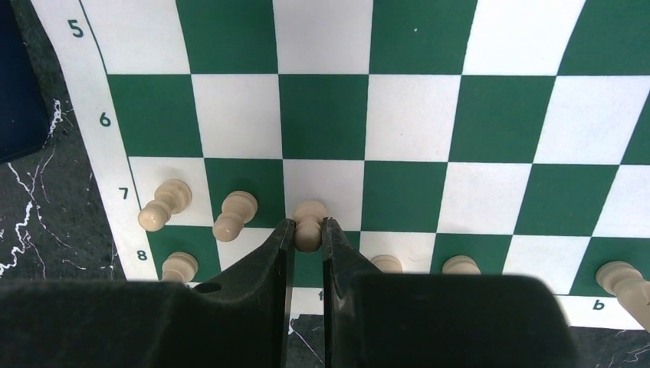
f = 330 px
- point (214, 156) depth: 152 mm
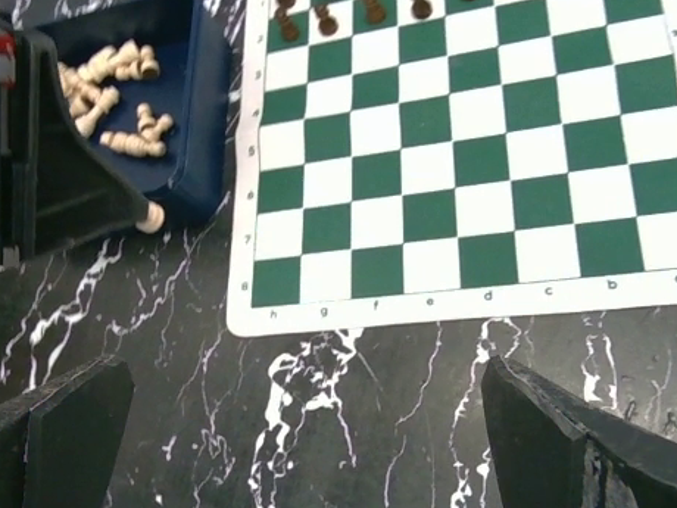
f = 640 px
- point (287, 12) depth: 525 mm
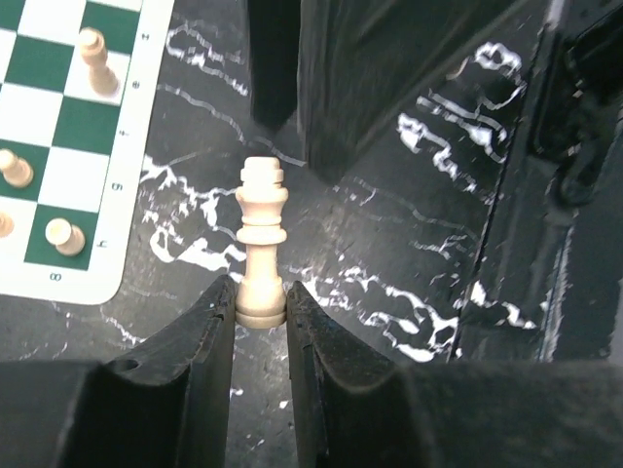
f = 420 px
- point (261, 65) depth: 152 mm
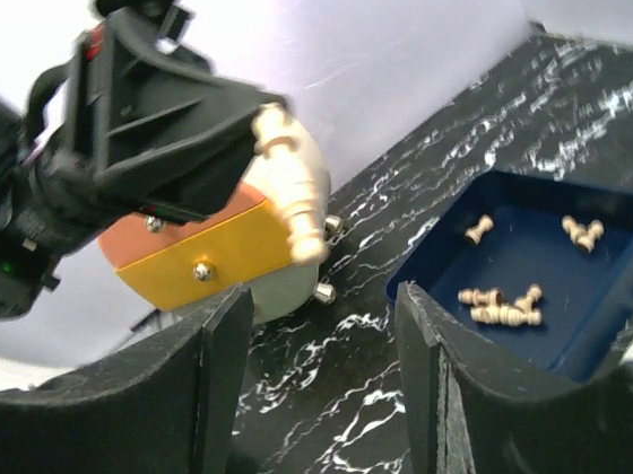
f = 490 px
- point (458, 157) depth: 645 mm
